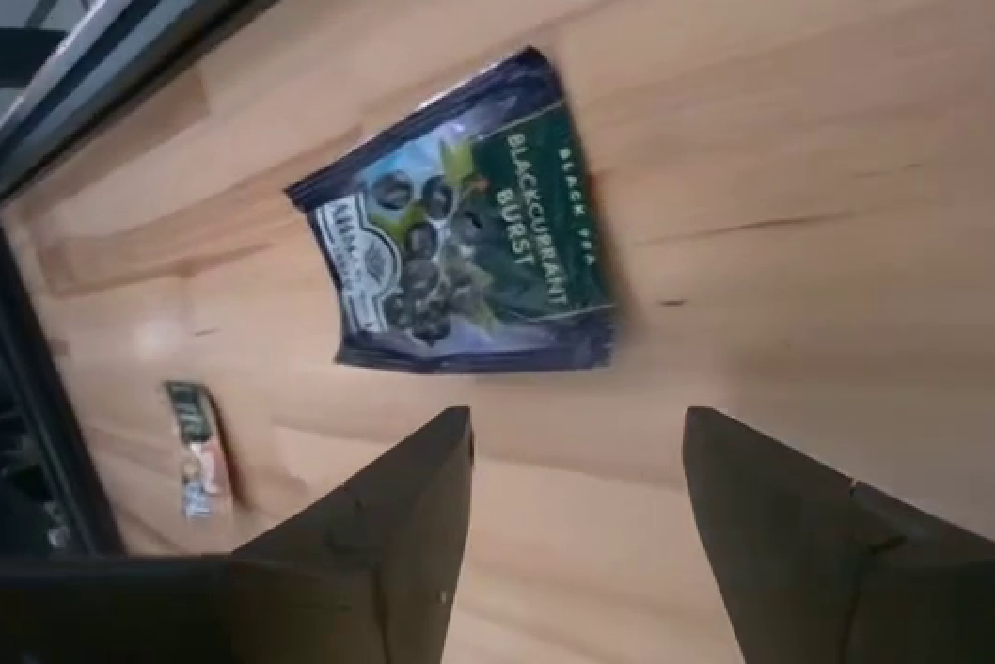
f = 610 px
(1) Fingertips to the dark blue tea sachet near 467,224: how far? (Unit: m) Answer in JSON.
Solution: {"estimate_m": 0.054}
